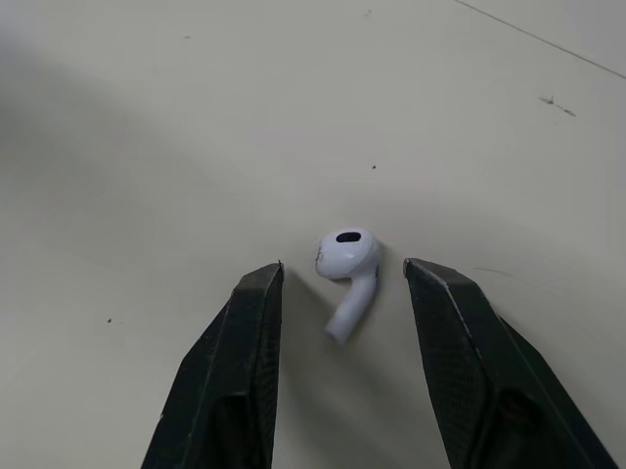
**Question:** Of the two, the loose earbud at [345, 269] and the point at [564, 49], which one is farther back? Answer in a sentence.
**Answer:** The point at [564, 49] lies farther out.

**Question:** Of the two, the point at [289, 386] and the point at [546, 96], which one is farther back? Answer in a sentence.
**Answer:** The point at [546, 96] lies farther out.

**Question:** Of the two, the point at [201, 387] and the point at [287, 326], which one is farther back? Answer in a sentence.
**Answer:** The point at [287, 326] lies farther out.

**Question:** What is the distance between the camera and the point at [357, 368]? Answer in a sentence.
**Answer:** It's roughly 9.5 centimetres from the lens.

